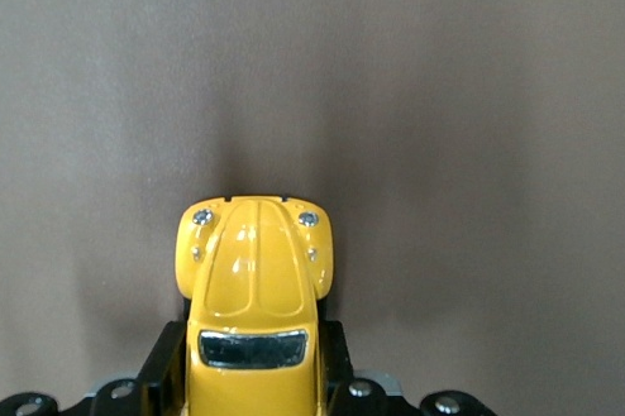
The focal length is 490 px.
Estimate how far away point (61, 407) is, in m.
0.16
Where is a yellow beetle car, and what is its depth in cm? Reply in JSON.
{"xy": [252, 254], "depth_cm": 14.0}
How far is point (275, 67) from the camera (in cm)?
15.7
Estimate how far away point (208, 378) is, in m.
0.13
